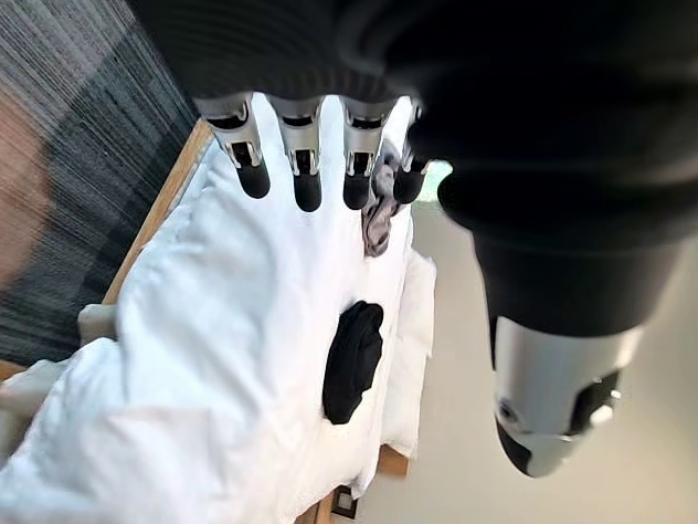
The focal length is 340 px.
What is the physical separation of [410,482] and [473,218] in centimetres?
108.6

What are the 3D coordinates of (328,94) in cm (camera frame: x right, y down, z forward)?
(-0.5, -3.8, 8.2)

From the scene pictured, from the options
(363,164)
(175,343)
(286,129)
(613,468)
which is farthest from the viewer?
(613,468)

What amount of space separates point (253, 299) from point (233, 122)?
12.49 inches

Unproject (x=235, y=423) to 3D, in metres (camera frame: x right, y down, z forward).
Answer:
(-0.121, 0.174, 0.364)

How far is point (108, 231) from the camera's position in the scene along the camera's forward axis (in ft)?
2.454

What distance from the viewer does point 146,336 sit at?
0.390m

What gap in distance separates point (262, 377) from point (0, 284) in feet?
1.670

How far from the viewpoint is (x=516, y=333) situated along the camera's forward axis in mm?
69

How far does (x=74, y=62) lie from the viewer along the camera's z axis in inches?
25.87

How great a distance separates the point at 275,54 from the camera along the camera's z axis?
2.72 inches

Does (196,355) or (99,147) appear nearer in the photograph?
(196,355)

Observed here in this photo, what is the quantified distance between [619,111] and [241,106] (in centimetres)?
9.7

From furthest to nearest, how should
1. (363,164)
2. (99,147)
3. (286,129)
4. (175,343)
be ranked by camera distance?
(99,147) → (175,343) → (363,164) → (286,129)

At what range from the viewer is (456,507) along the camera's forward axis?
907 millimetres

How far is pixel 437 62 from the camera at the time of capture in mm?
54

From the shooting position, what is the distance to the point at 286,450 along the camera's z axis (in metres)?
0.395

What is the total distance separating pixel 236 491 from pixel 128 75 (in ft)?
2.725

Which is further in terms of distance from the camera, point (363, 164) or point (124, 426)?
point (124, 426)

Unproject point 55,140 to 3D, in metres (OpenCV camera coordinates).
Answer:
(-0.520, -0.213, 0.638)

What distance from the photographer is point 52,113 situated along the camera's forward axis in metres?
0.629

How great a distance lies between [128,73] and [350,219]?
0.616m

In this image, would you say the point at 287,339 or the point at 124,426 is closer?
the point at 124,426
